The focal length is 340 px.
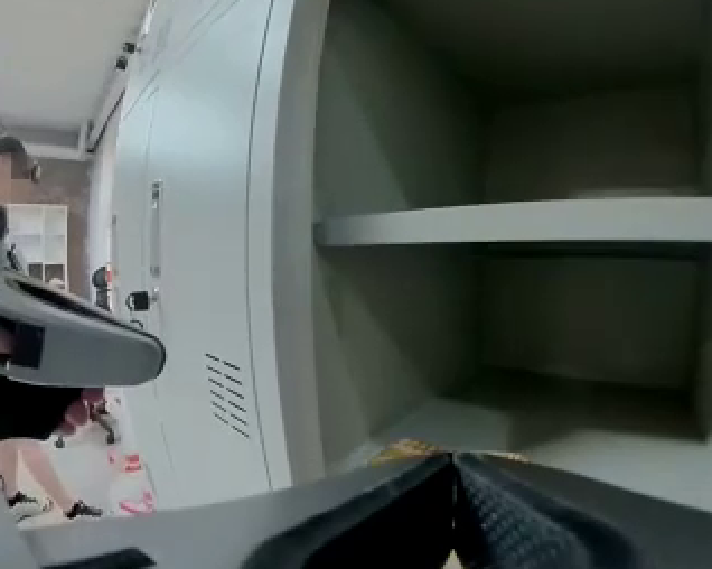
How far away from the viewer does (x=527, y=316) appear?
0.474 metres

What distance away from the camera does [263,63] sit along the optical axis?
0.222 meters

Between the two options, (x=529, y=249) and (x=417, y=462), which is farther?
(x=529, y=249)

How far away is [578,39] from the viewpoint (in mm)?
272

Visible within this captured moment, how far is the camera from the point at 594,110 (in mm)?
370

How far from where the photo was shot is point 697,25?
0.176m

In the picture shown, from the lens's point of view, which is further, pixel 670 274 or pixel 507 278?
pixel 507 278

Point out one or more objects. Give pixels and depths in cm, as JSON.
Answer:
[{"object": "shelf", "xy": [540, 222], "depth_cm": 14.9}]

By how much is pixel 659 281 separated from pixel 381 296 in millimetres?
376

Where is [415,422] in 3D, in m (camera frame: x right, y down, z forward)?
(0.060, 0.151, 0.355)

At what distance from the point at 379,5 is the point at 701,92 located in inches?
14.72

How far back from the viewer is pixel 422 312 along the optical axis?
38.2 cm

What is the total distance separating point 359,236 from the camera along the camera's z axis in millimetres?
236

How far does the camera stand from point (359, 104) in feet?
0.949

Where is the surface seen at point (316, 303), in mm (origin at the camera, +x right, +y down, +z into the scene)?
(-31, 15, 273)

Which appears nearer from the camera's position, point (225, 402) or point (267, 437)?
point (267, 437)

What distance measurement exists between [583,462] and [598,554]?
0.274m

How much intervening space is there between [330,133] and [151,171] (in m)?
0.266
